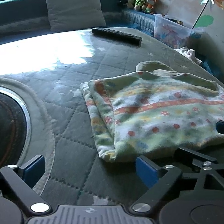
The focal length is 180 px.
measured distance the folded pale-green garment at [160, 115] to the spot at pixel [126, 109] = 0.049 meters
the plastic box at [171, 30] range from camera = 1.353 meters
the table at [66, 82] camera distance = 0.308 meters
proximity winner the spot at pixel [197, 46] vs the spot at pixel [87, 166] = the spot at pixel [87, 166]
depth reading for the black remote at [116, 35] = 0.519 meters
